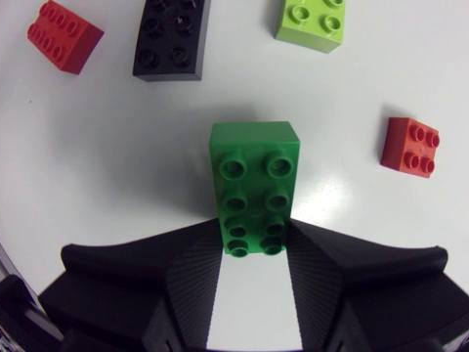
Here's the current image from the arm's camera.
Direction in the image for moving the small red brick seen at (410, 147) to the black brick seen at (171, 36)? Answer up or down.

up

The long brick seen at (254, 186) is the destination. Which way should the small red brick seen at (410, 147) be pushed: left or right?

left

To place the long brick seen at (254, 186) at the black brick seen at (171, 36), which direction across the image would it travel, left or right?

left

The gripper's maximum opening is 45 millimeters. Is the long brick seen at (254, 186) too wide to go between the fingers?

No.

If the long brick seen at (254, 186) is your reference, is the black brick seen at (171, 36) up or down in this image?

up

